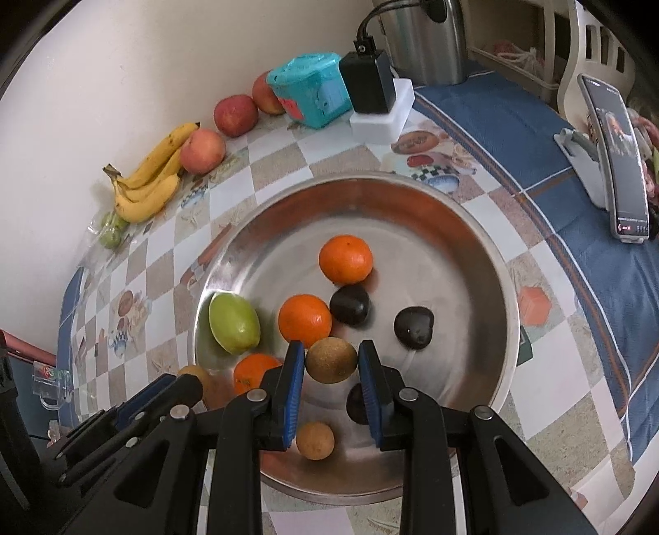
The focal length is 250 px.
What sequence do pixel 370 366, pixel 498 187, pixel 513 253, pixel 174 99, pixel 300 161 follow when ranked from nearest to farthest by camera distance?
1. pixel 370 366
2. pixel 513 253
3. pixel 498 187
4. pixel 300 161
5. pixel 174 99

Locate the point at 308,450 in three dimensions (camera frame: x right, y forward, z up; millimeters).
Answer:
(-12, 133, -105)

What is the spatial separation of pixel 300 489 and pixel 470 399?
114 millimetres

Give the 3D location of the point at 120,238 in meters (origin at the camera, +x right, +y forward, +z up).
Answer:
(-0.414, 0.371, 0.090)

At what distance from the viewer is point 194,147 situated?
0.921ft

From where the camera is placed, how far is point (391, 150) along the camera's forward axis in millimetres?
226

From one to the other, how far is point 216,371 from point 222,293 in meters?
0.063

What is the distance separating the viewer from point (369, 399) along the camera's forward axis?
0.282 feet

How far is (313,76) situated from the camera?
0.208m

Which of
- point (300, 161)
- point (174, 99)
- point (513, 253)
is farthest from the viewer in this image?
point (174, 99)

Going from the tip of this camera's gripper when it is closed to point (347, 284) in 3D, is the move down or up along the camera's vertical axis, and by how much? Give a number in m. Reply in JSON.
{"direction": "up", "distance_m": 0.036}

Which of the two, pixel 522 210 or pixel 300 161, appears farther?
pixel 300 161

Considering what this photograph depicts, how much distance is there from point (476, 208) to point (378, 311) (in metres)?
0.118

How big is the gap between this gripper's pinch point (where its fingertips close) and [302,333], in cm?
3.2

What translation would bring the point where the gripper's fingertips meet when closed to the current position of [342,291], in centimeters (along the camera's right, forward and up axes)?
(0.8, 3.7, 3.1)

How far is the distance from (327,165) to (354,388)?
0.212m

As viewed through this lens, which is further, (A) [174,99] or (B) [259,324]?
(A) [174,99]

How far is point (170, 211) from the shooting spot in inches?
12.63

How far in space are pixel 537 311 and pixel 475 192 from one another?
0.363 feet

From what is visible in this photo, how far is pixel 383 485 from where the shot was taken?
0.106 meters

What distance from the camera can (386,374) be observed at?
0.094 m

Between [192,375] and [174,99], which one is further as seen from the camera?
[174,99]

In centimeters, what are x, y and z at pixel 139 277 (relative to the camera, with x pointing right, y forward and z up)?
(-27.6, 29.5, 0.8)

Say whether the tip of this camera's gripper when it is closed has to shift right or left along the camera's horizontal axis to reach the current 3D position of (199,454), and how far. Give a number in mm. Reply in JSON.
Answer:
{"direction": "left", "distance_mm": 42}

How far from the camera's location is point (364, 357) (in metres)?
0.107

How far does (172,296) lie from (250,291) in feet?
0.391

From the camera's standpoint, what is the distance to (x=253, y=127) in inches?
13.37
